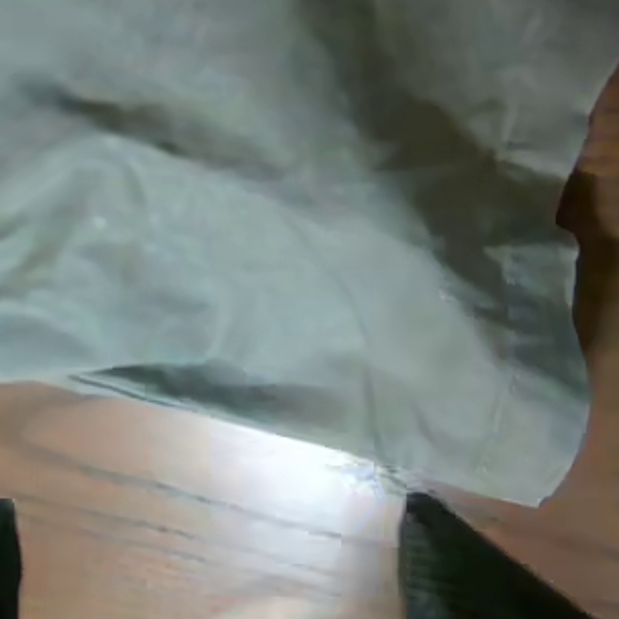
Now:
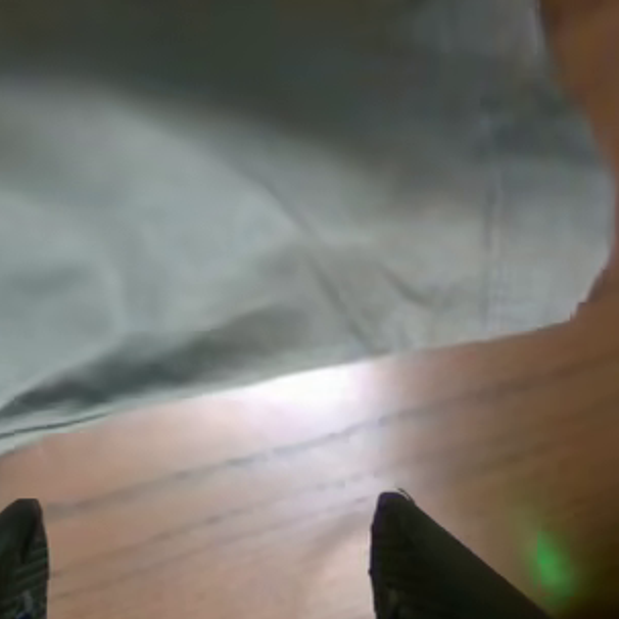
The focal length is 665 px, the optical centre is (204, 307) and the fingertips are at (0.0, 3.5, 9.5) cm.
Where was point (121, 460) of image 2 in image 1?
[126, 452]
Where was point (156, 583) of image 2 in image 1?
[101, 550]
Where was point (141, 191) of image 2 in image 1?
[270, 272]
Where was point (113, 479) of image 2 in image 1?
[114, 462]
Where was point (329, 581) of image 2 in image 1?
out of view
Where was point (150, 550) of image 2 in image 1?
[109, 524]
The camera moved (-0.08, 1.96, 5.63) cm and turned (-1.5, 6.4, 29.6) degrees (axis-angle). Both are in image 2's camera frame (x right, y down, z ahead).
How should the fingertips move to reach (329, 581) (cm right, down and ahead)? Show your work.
Match in image 1: out of view, so can't triangulate
Estimated depth ≈ 21.1 cm
Right of the camera = (x - centre x) * depth / focal length = (329 - 204) * 21.1 / 665 = 4.0 cm
Down from the camera = (y - centre y) * depth / focal length = (581 - 307) * 21.1 / 665 = 8.7 cm
Offset = (right, down, depth) - fingertips = (4.0, 8.7, 21.1) - (0.0, 3.5, 9.5) = (4.0, 5.2, 11.6) cm
Would the fingertips close on that exact spot? no
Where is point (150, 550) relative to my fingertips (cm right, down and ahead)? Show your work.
Match in image 1: (109, 524)
Lens distortion: small
Without the rotation = (109, 524) rotated by (1.5, -6.4, -29.6) degrees = (153, 546)
Disparity in y = 546 - 550 = -4 px, too small to triangulate
Estimated depth ≈ 20.1 cm
Right of the camera = (x - centre x) * depth / focal length = (150 - 204) * 20.1 / 665 = -1.6 cm
Down from the camera = (y - centre y) * depth / focal length = (550 - 307) * 20.1 / 665 = 7.3 cm
Offset = (right, down, depth) - fingertips = (-1.6, 7.3, 20.1) - (0.0, 3.5, 9.5) = (-1.6, 3.8, 10.6) cm
Would the fingertips close on that exact spot? no
